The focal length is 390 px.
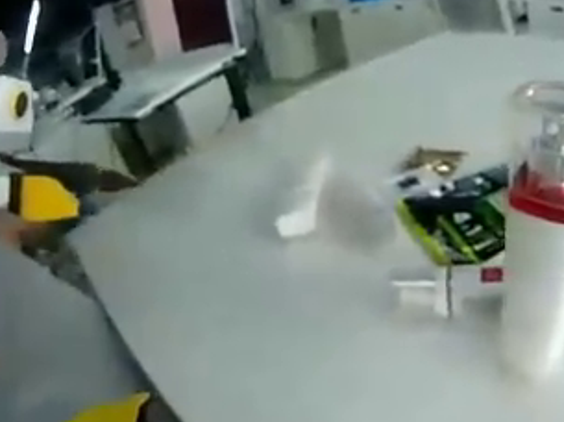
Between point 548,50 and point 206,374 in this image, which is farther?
point 548,50

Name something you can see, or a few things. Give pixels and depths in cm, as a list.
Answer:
- white pump bottle (544, 247): 13.6 cm

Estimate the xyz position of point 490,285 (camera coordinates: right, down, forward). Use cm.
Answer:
(13.2, 4.8, 22.1)

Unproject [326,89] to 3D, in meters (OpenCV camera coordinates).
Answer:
(0.087, -0.259, 0.809)

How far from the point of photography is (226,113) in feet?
7.412

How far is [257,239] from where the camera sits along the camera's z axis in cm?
40.7

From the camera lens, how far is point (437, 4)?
6.109 ft

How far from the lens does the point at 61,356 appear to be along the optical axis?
1.148 ft

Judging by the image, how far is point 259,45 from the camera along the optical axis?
13.166 feet

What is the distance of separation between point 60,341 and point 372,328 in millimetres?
335

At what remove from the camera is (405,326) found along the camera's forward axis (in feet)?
0.835

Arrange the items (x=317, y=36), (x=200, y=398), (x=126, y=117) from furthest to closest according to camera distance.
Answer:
(x=317, y=36)
(x=126, y=117)
(x=200, y=398)

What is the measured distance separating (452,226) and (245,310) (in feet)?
0.637

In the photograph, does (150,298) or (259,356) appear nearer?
(259,356)

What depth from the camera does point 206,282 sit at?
375 mm

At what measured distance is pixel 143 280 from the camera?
0.416 m

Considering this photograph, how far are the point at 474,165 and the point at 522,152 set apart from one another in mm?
282

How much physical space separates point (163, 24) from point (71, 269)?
600 mm
